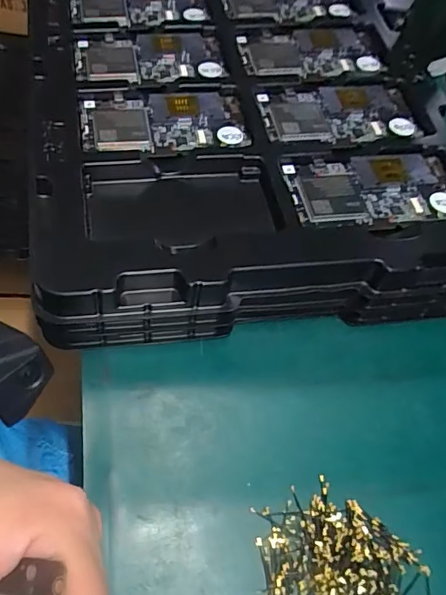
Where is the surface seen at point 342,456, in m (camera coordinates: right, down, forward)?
(0.072, 0.099, 0.294)

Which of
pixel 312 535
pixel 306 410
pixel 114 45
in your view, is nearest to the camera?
pixel 312 535

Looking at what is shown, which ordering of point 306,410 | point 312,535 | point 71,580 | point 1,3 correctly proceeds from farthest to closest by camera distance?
point 1,3 > point 306,410 > point 312,535 > point 71,580

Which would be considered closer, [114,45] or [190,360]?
[190,360]

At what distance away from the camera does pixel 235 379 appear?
31.3 cm

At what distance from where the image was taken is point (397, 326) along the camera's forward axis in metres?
0.368

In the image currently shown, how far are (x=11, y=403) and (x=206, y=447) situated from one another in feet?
0.445

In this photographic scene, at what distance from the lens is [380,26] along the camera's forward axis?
508 millimetres

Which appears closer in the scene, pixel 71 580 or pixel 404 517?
pixel 71 580

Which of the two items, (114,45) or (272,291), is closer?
(272,291)

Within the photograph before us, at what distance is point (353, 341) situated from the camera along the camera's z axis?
0.350 metres

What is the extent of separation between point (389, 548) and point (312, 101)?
1.115ft

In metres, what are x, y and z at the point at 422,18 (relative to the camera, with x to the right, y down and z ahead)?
(0.177, -0.248, 0.496)

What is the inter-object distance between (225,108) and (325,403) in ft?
0.818

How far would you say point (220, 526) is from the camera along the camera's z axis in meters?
0.258

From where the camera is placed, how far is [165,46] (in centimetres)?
44.5

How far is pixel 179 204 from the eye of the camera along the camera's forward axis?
38.0cm

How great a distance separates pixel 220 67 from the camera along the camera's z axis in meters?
0.444

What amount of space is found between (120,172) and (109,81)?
9.9 centimetres

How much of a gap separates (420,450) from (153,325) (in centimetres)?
18.5

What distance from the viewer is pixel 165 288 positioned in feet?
0.997

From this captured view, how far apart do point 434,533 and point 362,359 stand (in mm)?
115

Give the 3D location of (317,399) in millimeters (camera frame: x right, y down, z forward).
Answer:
(61, 68, 316)
